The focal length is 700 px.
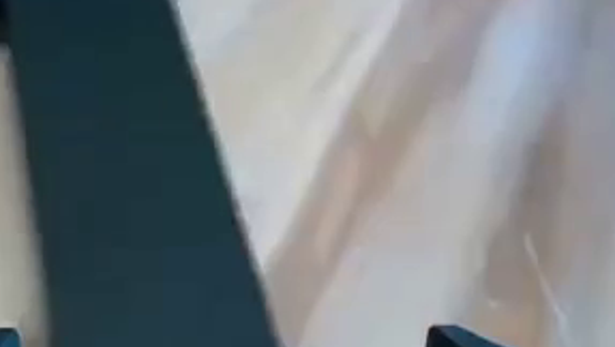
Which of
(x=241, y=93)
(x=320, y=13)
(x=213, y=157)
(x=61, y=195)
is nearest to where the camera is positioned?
(x=61, y=195)

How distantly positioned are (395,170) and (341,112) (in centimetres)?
2.3

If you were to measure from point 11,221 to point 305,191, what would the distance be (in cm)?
7.8

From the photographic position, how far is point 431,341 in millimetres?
108

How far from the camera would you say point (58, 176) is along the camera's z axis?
0.167 meters

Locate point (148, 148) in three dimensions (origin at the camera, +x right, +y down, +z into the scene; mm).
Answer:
(-42, -7, 179)

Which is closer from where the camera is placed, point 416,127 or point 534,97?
point 416,127

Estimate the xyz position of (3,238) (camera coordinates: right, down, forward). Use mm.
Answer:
(-73, 15, 156)

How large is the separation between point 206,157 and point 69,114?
38 millimetres

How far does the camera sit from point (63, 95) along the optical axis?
0.181 metres

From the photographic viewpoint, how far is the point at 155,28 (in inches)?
8.01

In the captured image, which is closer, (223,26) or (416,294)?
(416,294)

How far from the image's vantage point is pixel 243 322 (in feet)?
0.525

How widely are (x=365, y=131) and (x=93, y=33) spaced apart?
83 millimetres

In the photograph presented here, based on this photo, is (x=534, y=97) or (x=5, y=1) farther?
(x=534, y=97)

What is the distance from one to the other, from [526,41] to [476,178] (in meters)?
0.065

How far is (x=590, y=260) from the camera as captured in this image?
20.6 cm

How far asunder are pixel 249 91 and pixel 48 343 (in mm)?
95

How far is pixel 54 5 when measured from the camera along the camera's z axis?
0.197m

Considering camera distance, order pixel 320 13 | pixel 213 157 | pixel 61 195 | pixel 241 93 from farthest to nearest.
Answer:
pixel 320 13 → pixel 241 93 → pixel 213 157 → pixel 61 195

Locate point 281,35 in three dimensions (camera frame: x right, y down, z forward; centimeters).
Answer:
(-0.9, -4.2, 22.3)

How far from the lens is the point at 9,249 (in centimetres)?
15.6

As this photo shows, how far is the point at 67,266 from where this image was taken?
0.154 metres
